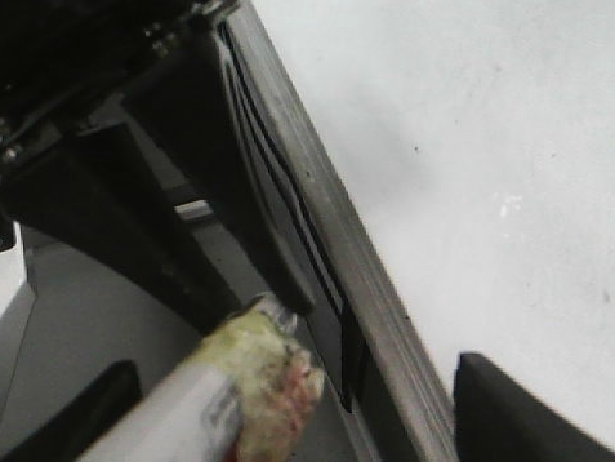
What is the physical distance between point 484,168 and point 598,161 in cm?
4.1

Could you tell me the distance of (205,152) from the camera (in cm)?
14.9

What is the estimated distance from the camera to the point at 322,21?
12.72 inches

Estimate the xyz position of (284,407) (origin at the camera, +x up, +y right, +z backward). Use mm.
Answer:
(-36, -5, -129)

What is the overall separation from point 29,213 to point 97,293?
3.921 feet

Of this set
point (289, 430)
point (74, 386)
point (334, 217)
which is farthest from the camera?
point (74, 386)

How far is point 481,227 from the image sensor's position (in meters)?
0.234

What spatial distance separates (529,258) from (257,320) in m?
0.116

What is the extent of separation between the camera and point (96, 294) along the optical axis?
1279 millimetres

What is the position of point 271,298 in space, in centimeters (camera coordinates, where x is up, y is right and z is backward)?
(-1.8, -1.0, -16.6)

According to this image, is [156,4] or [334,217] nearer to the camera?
[156,4]

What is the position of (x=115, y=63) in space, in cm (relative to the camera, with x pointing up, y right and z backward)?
(3.8, -4.3, -14.3)

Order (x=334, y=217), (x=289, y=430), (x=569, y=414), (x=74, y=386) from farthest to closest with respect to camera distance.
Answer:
1. (x=74, y=386)
2. (x=334, y=217)
3. (x=569, y=414)
4. (x=289, y=430)

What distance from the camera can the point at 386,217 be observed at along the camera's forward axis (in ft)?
0.868

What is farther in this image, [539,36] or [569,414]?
[539,36]

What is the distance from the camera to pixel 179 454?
92mm

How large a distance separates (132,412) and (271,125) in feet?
0.790

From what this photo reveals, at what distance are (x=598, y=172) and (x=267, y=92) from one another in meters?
0.178

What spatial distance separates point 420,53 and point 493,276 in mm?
107

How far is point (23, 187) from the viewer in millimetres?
145

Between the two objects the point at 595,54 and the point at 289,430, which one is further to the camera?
the point at 595,54

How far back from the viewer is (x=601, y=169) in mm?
211

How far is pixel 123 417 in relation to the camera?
94 mm
